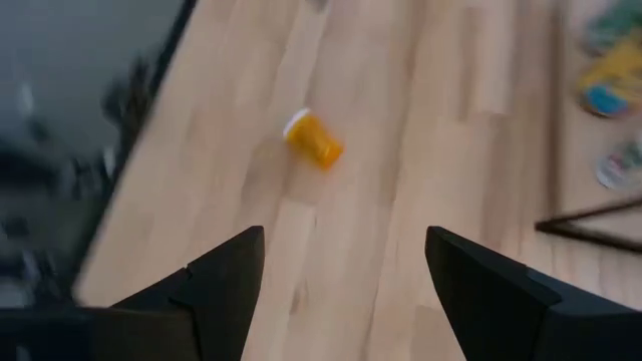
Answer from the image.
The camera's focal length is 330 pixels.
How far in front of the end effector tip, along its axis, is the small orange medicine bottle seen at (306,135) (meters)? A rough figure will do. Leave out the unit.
0.30
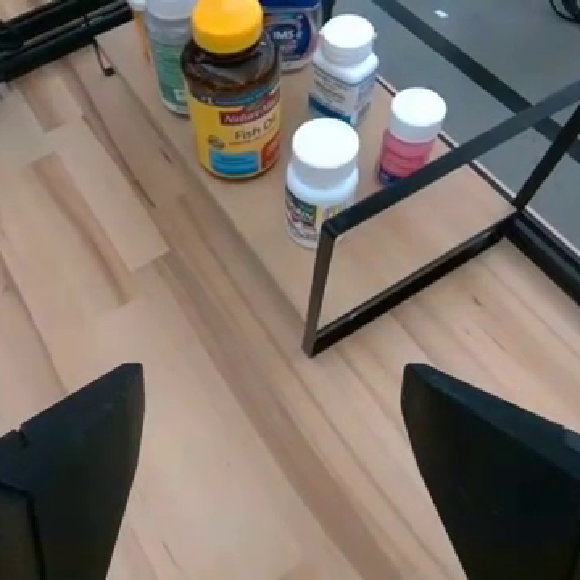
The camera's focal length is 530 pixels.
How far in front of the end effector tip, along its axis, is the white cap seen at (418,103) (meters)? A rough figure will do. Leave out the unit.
0.30
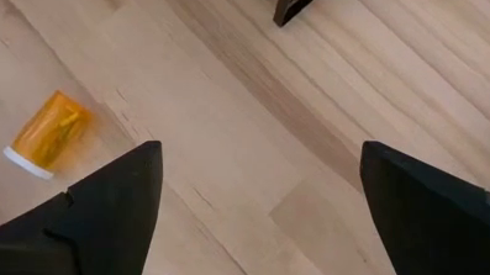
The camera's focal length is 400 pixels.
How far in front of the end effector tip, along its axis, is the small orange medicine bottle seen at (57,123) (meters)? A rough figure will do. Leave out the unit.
0.21
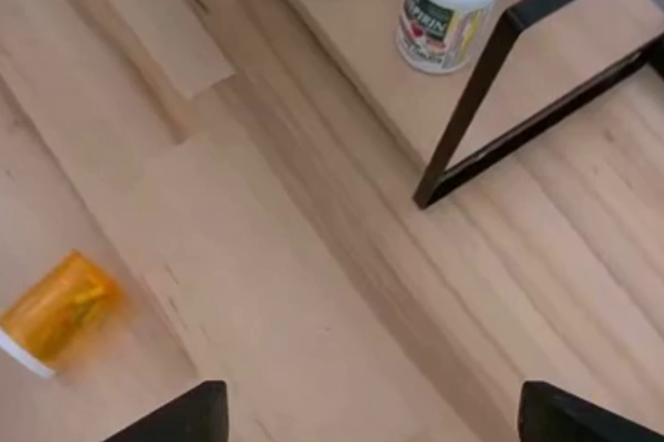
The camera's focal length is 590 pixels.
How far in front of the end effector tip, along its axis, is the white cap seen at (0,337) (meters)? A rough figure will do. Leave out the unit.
0.19
